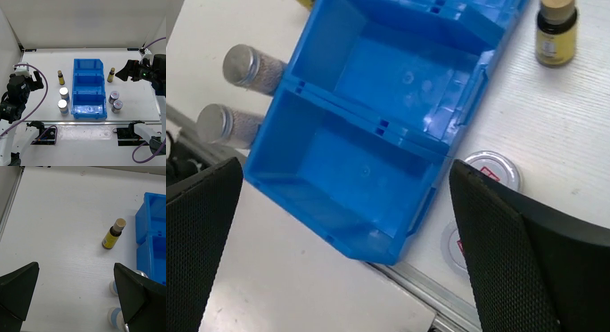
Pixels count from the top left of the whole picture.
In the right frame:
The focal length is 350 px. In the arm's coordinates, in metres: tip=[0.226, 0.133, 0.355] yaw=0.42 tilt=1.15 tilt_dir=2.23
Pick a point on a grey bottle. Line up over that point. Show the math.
Grey bottle: pixel (492, 167)
Going straight down, the gripper lands at: (481, 186)
Offset right in the image ≈ 0.028 m
Offset up in the image ≈ 0.016 m
Image right, in the arm's axes = (cos(yaw), sin(yaw)) = (cos(0.42), sin(0.42)) = (0.913, 0.408)
Image up, in the arm's axes = (-sin(yaw), cos(yaw)) = (-0.408, 0.913)
Move = offset right * image right + offset up * image up = 0.028 * (0.913, 0.408) + 0.016 * (-0.408, 0.913) = (0.019, 0.026) m
Goal = tip + move = (0.226, 0.133) + (0.019, 0.026) = (0.245, 0.159) m
Length of the move = sqrt(0.019^2 + 0.026^2) = 0.032 m
Lined up before moving (within 0.02 m)? 0.032 >= 0.02, so no
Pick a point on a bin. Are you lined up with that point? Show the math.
Bin: pixel (343, 157)
Going straight down, the gripper lands at: (481, 186)
Offset right in the image ≈ -0.204 m
Offset up in the image ≈ 0.045 m
Image right, in the arm's axes = (cos(yaw), sin(yaw)) = (cos(0.42), sin(0.42)) = (0.913, 0.408)
Image up, in the arm's axes = (-sin(yaw), cos(yaw)) = (-0.408, 0.913)
Move = offset right * image right + offset up * image up = -0.204 * (0.913, 0.408) + 0.045 * (-0.408, 0.913) = (-0.205, -0.042) m
Goal = tip + move = (0.226, 0.133) + (-0.205, -0.042) = (0.021, 0.091) m
Length of the move = sqrt((-0.205)^2 + (-0.042)^2) = 0.209 m
Lined up (within 0.02 m)? 0.209 >= 0.02, so no
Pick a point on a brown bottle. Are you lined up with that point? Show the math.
Brown bottle: pixel (556, 24)
Going straight down, the gripper lands at: (481, 186)
Offset right in the image ≈ 0.096 m
Offset up in the image ≈ 0.147 m
Image right, in the arm's axes = (cos(yaw), sin(yaw)) = (cos(0.42), sin(0.42)) = (0.913, 0.408)
Image up, in the arm's axes = (-sin(yaw), cos(yaw)) = (-0.408, 0.913)
Move = offset right * image right + offset up * image up = 0.096 * (0.913, 0.408) + 0.147 * (-0.408, 0.913) = (0.028, 0.173) m
Goal = tip + move = (0.226, 0.133) + (0.028, 0.173) = (0.254, 0.306) m
Length of the move = sqrt(0.028^2 + 0.173^2) = 0.175 m
Lined up (within 0.02 m)? 0.175 >= 0.02, so no
